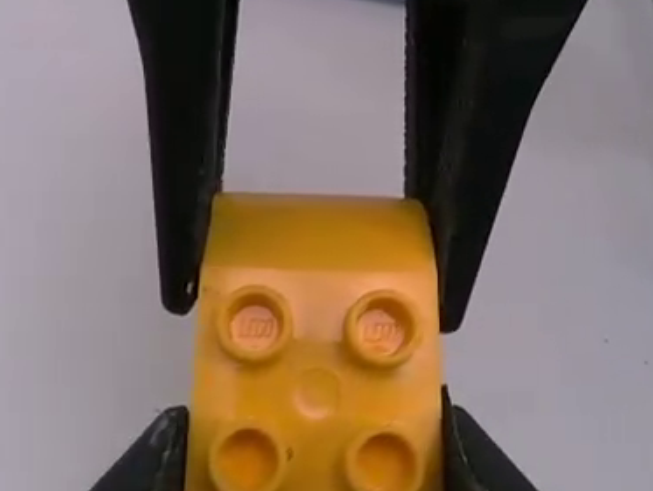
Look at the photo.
* **viewer distance to the spot at (531, 127):** 394 millimeters.
* **the spot at (526, 328) range from camera:** 319 millimeters.
* **the spot at (422, 144) depth value:** 118 millimeters.
* **camera depth of the spot at (338, 27):** 416 millimeters.
* **the spot at (154, 34)/the spot at (380, 146) farther from lens:** The spot at (380, 146).
* **distance from camera to the spot at (70, 405):** 267 millimeters.
